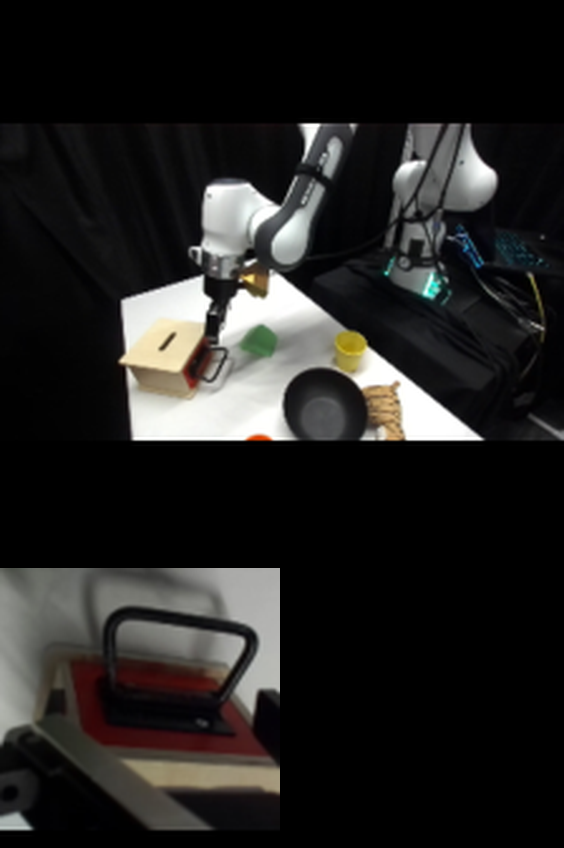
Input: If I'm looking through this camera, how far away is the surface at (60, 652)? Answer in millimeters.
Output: 256
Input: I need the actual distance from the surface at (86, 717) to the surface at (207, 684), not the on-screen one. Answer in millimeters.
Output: 112
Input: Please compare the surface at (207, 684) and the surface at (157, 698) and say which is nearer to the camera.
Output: surface at (157, 698)
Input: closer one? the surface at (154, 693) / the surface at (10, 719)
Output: surface at (154, 693)
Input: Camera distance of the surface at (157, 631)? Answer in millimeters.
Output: 270
